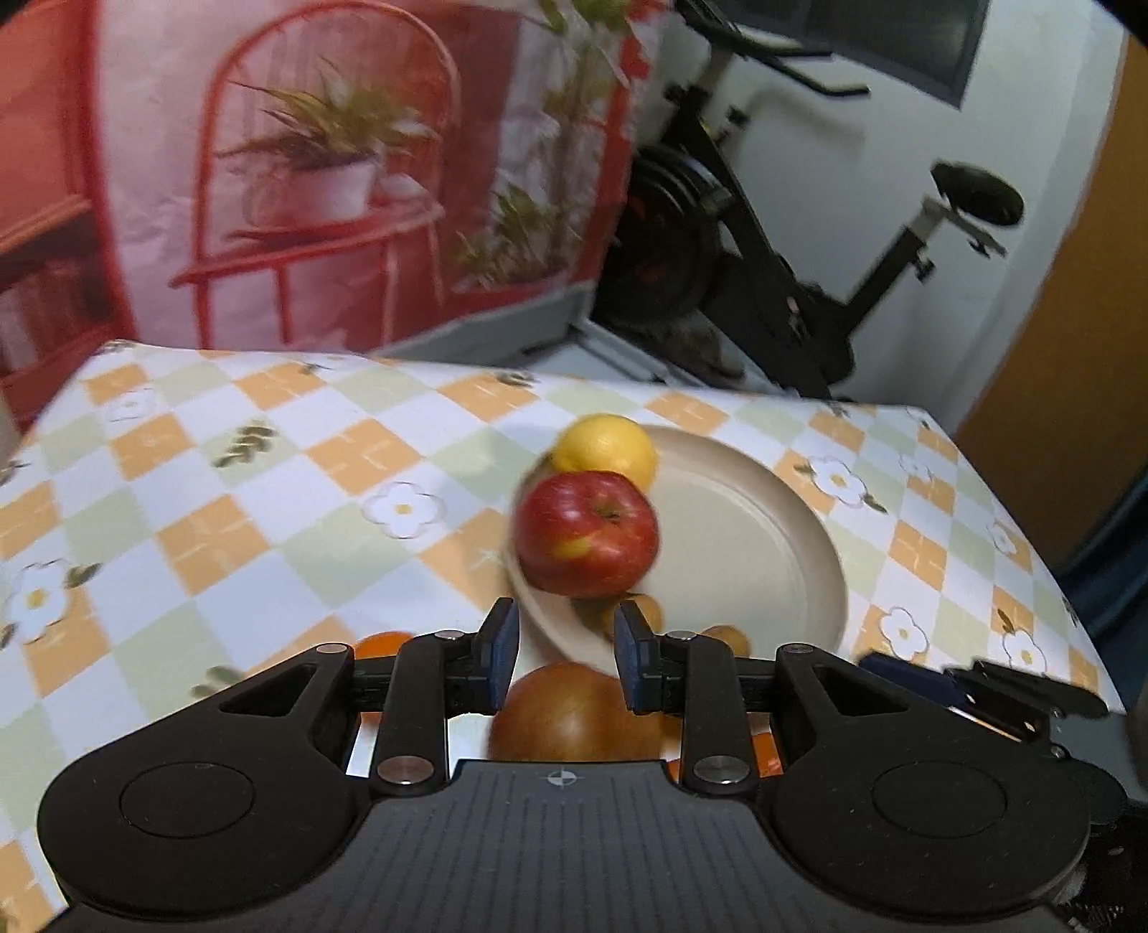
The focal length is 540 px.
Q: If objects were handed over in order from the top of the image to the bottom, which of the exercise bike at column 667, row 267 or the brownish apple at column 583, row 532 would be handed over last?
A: The brownish apple
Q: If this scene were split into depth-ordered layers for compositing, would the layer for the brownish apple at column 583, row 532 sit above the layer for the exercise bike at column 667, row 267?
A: Yes
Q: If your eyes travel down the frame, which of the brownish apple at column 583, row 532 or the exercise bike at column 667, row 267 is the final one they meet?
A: The brownish apple
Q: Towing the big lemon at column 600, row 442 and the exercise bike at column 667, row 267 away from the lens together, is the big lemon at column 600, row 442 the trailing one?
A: Yes
